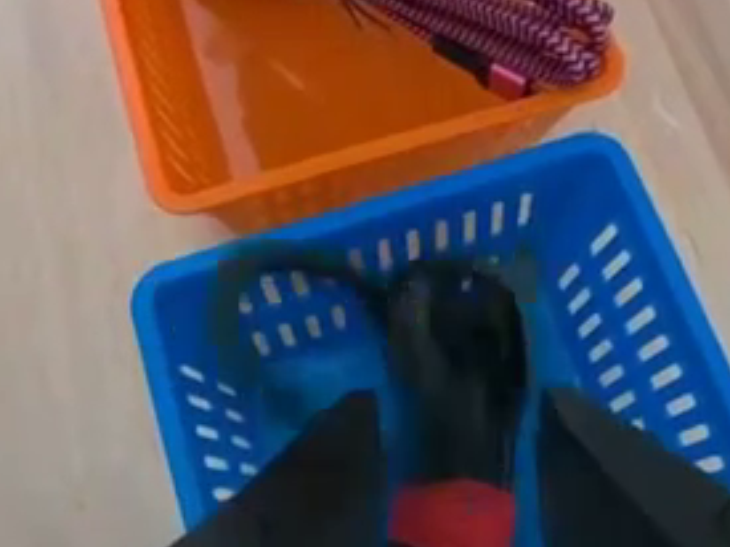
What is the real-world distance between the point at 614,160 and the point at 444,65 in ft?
0.284

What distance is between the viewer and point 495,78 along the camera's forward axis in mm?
207

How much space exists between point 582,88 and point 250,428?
0.379 feet

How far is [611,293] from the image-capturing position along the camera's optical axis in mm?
204

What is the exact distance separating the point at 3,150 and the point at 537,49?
16.1 cm

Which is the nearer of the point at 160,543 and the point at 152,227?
the point at 160,543

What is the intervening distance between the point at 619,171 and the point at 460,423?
0.068 metres

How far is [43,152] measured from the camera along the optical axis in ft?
0.850

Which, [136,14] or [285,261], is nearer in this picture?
[285,261]

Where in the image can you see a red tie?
(455, 524)

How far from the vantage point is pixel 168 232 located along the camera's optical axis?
250 mm

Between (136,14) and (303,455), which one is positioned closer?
(303,455)

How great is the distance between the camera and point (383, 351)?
0.730ft

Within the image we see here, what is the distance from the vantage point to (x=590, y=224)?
204mm

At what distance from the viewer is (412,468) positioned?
0.205m

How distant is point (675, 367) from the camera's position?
0.188 m

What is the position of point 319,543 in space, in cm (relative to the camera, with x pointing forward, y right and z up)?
(6.6, -0.3, -2.1)

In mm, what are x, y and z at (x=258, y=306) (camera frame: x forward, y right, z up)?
(203, -25, -8)
